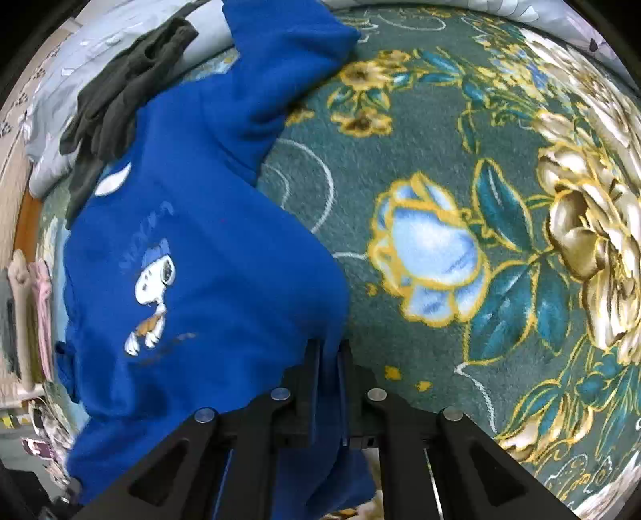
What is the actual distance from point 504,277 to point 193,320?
0.664 ft

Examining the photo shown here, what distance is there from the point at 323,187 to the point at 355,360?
4.32 inches

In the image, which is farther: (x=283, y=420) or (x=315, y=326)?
(x=315, y=326)

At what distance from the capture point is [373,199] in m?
0.143

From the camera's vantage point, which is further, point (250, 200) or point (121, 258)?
point (121, 258)

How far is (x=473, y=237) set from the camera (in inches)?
4.92

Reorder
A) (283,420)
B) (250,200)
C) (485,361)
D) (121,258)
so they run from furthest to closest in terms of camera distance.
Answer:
(121,258) → (250,200) → (485,361) → (283,420)

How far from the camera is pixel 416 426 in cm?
5.9

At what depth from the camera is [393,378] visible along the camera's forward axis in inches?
5.18

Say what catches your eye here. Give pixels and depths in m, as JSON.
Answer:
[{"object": "flowered blanket", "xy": [461, 168], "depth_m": 0.128}]

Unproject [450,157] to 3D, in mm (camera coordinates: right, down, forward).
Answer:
(82, -79, 130)

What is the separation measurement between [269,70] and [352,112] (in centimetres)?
7.8

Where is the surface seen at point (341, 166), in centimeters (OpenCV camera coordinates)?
(1.1, -7.4, 15.0)

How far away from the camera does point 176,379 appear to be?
0.504ft

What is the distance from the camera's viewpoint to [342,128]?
0.151m

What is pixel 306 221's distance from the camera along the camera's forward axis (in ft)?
0.504

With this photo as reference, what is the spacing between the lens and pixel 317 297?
135 mm

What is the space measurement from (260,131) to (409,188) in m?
0.116
